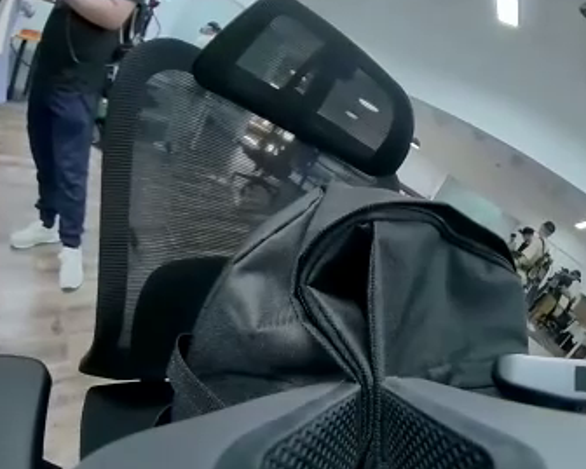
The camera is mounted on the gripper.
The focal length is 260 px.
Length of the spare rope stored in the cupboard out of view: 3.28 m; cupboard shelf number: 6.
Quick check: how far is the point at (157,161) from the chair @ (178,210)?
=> 7 cm
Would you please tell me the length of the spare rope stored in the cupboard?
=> 3.28 m
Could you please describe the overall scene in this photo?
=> The view is tilted and shows an indoor room with a light wood-look floor and ceiling lights. A black bag rests in front of a black office chair with a headrest. A person in dark clothes stands at the left, and another person is visible in the background at the right.
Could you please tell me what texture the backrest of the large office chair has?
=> A fine, see-through mesh
